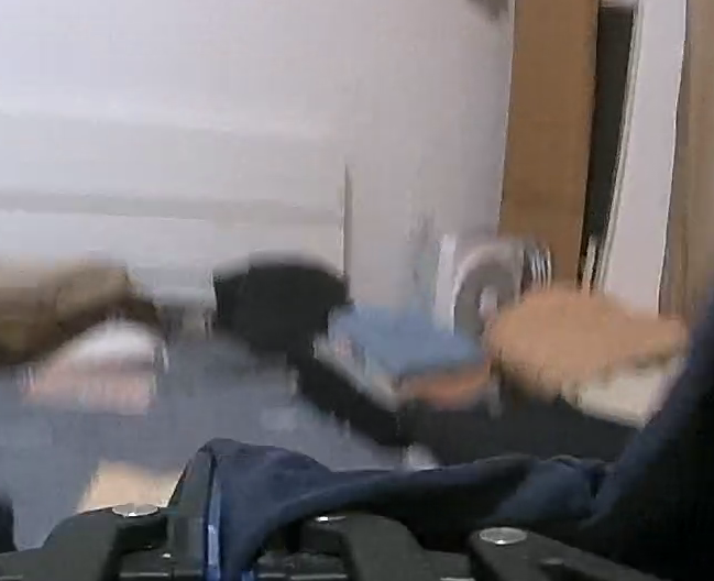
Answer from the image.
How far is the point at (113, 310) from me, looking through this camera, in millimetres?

About 1634 millimetres

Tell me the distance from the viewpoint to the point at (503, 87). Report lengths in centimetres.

About 232.3 centimetres

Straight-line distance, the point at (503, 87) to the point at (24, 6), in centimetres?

About 133.8 centimetres

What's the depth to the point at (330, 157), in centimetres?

About 206.9 centimetres

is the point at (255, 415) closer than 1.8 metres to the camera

Yes

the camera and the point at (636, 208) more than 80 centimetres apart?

Yes

